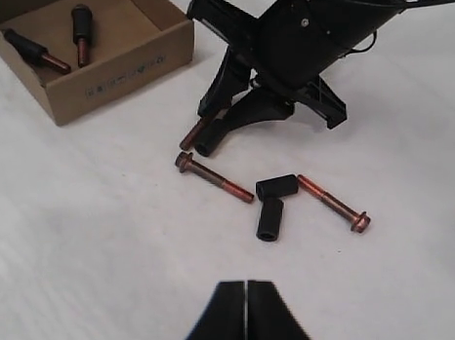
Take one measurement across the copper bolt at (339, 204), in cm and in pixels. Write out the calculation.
Actual span ≈ 6.6 cm
Edge pixels: (309, 179), (366, 228)
Span in pixels = √((366 − 309)² + (228 − 179)²) = 75 px
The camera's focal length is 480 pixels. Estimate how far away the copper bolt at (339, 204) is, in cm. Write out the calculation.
Distance from the camera = focal length × actual span / span in pixels = 480 × 6.6 / 75 = 42.2 cm
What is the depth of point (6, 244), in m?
0.366
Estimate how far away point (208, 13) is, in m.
0.345
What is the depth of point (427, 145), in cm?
46.4
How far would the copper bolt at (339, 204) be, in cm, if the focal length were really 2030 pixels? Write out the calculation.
Distance from the camera = focal length × actual span / span in pixels = 2030 × 6.6 / 75 = 178.6 cm
